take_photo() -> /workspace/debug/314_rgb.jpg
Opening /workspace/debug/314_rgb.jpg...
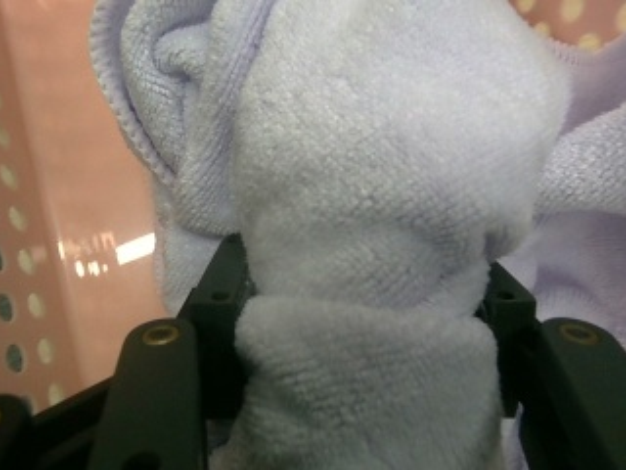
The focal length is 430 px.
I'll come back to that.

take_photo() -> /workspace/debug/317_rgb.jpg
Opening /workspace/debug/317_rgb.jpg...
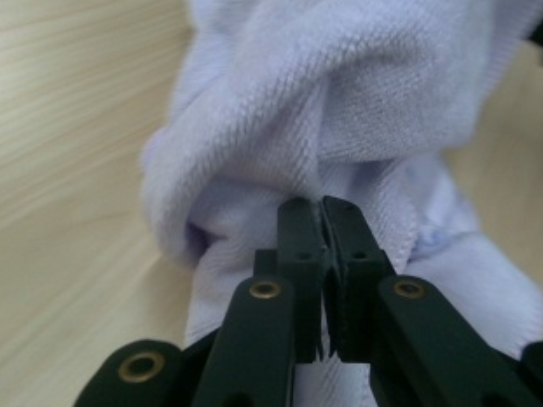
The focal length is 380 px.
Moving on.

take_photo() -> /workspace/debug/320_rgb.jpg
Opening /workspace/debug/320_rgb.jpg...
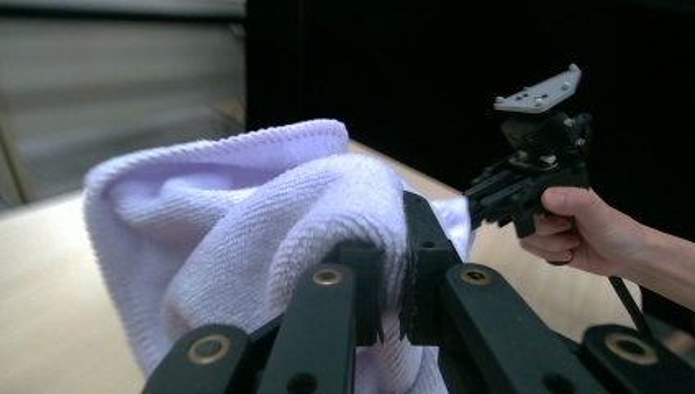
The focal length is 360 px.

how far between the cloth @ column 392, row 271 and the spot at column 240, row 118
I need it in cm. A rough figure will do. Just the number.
232
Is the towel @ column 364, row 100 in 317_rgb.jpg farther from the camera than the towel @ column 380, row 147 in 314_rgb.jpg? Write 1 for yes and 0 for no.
1
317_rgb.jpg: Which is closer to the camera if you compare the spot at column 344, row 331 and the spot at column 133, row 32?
spot at column 344, row 331
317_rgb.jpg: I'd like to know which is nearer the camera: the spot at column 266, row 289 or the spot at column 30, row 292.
spot at column 266, row 289
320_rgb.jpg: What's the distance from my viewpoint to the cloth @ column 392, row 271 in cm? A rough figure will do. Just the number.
8
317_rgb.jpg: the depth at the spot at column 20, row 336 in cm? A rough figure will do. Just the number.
13
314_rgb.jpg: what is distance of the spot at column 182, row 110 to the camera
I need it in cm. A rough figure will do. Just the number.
9
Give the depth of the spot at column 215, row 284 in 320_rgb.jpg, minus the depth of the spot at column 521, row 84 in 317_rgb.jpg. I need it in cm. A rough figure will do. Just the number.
-24
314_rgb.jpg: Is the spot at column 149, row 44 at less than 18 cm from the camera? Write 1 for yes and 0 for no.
1
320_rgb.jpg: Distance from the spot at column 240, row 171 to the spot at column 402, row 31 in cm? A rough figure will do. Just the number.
99
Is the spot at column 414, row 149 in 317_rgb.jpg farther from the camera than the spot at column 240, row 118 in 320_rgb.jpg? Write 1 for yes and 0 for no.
0
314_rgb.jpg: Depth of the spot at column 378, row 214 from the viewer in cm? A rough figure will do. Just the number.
7
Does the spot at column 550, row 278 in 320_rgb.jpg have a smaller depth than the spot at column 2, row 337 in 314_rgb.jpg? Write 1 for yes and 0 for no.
0
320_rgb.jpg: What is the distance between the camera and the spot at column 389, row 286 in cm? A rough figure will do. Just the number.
8
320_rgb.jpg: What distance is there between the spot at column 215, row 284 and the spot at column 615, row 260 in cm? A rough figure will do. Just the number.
34
